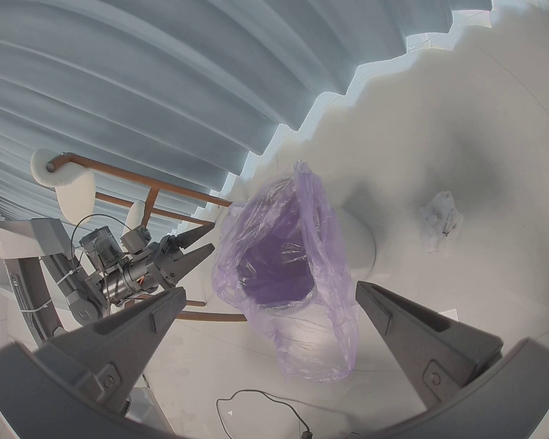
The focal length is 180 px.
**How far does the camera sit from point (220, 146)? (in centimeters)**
76.0

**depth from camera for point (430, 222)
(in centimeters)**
28.3

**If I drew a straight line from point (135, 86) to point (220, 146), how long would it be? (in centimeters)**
41.8

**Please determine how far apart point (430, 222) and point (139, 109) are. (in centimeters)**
92.0

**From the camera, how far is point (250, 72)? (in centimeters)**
45.6

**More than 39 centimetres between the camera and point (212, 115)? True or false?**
True

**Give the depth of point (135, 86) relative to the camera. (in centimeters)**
40.2

